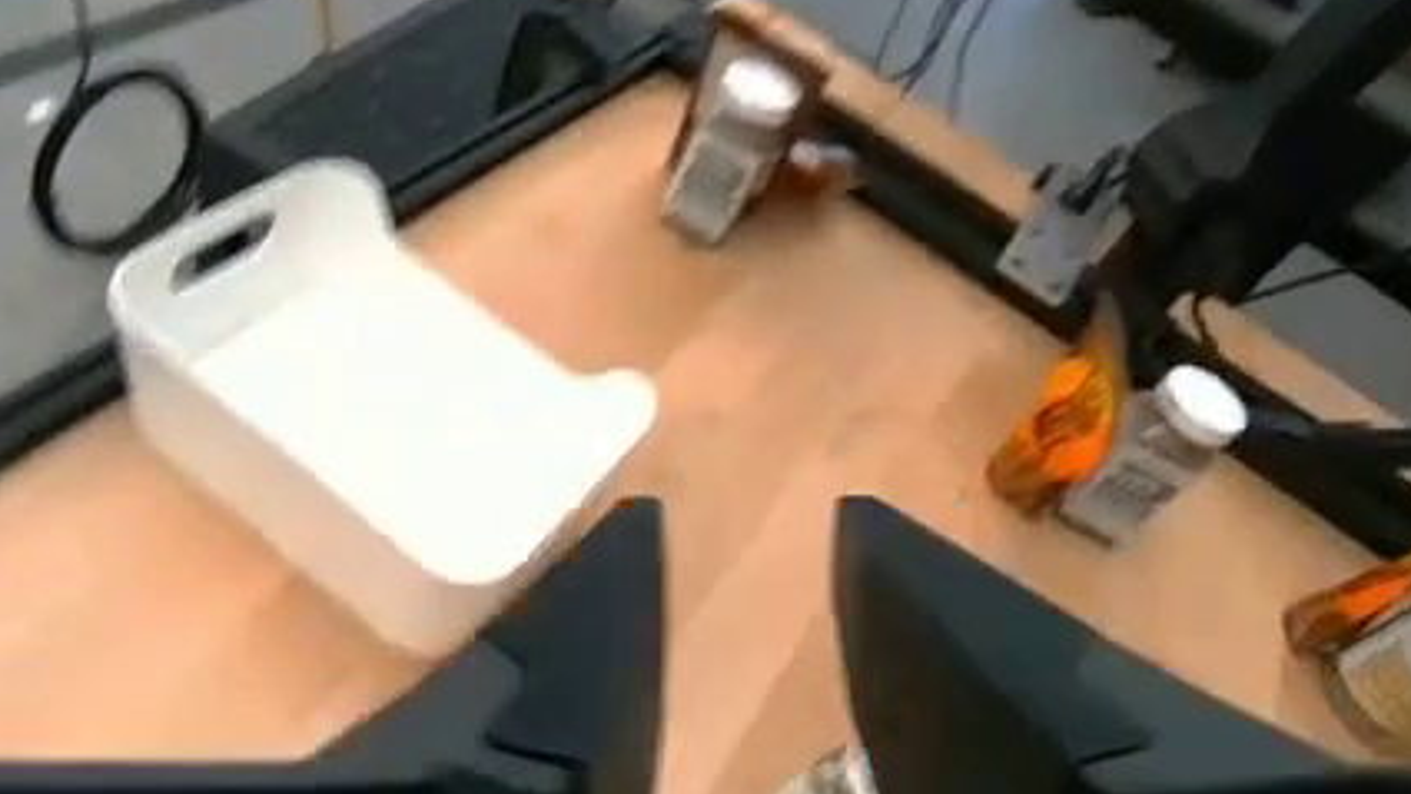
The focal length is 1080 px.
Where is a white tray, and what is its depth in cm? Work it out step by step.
Location: (410, 446)
Endpoints: (249, 523), (436, 277)
Size in pixels = √((436 - 249)² + (523 - 277)²) = 309 px
Real size ≈ 14.1 cm
Distance from the camera = focal length × real size / size in pixels = 1080 × 14.1 / 309 = 49.3 cm
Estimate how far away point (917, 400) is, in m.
0.64
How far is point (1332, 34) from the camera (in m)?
0.59
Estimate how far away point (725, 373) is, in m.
0.60
